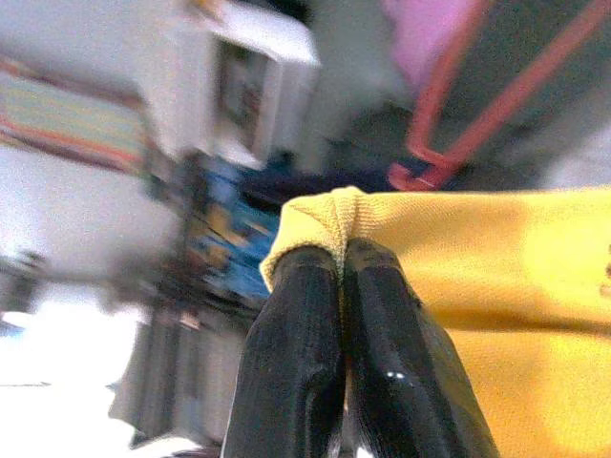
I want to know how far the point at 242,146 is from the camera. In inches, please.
47.2
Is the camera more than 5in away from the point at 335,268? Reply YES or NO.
NO
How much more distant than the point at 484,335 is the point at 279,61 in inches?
37.8
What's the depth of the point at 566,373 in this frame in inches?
3.8
